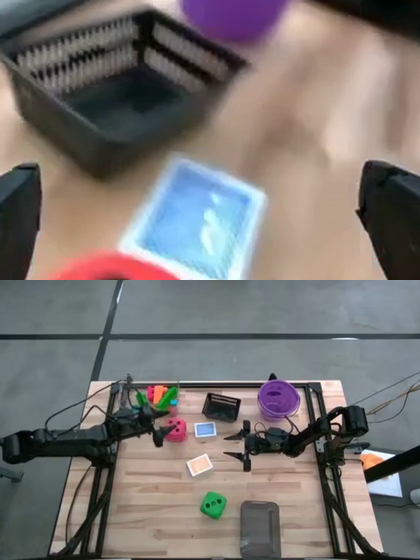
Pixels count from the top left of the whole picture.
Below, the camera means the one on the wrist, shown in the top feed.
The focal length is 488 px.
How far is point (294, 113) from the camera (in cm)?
42.8
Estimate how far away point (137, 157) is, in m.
0.323
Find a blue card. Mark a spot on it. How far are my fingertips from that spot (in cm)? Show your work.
Where the fingertips would meet: at (205, 183), depth ≈ 11.0 cm
Blue card: at (194, 219), depth ≈ 28.0 cm
Forward = object depth − fingertip depth = 28.0 − 11.0 = 17.0 cm
Right of the fingertips ≈ 0.9 cm
Down from the fingertips ≈ 5.1 cm
Distance = √(forward² + right² + down²) = √(17.0² + 0.9² + 5.1²) = 17.8 cm
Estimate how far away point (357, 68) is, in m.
0.528
